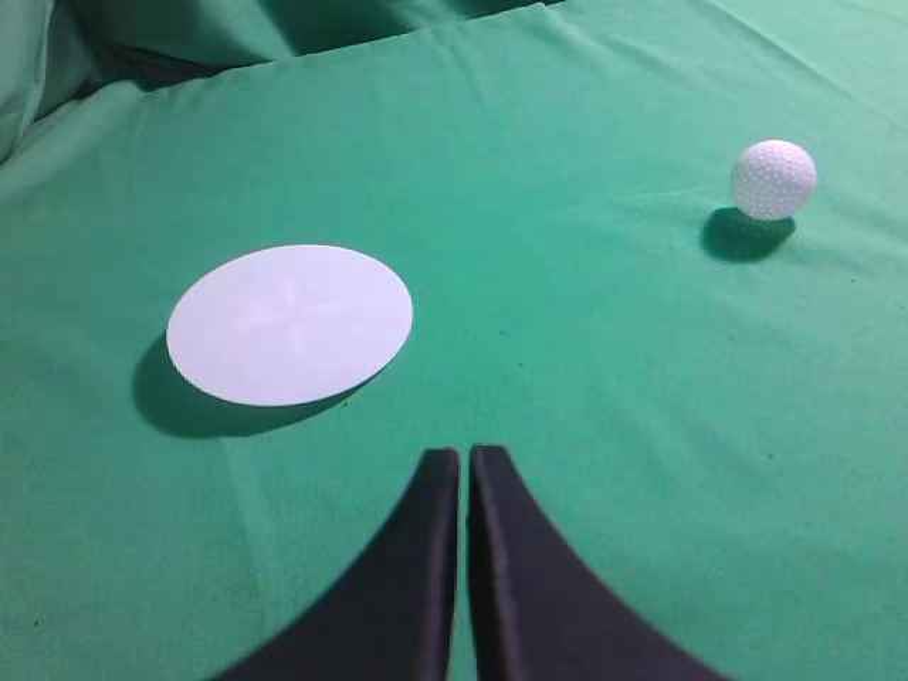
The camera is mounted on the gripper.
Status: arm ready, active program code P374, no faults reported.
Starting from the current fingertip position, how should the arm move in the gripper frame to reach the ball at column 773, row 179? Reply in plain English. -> The TCP reaches the ball at column 773, row 179 after a tool-frame translation of 15.5 cm right, 1.1 cm up and 25.0 cm forward.
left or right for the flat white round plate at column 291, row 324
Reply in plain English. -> To grasp the flat white round plate at column 291, row 324, the jaws have to slide left.
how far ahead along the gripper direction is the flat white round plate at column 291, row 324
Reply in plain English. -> Along where the gripper points, the separation between its tips and the flat white round plate at column 291, row 324 is 22.2 cm.
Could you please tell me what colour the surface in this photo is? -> The surface is green.
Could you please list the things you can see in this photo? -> I can see a flat white round plate, a small dimpled white ball, a cloth beneath them, and dark gripper fingers at the bottom edge.
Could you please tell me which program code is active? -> The active program code is P374.
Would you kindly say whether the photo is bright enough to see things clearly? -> Yes, the photo is bright enough to see things clearly.
